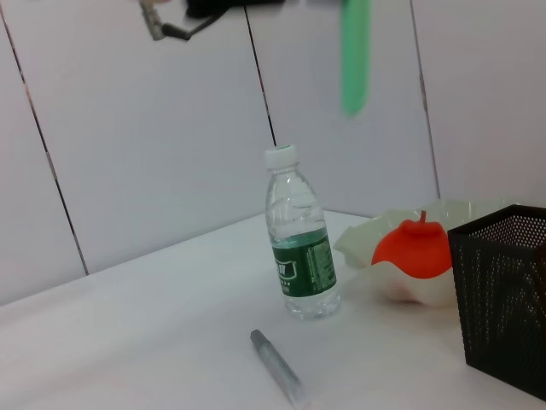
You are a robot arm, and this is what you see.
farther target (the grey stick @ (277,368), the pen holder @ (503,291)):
the grey stick
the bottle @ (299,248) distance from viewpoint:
50.8 cm
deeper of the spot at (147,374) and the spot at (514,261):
the spot at (147,374)
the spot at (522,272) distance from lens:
32.8 cm
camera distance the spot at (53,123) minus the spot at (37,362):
25.4 cm
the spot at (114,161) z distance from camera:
88.2 cm
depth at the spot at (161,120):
90.9 cm
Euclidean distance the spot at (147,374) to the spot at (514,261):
34.6 cm
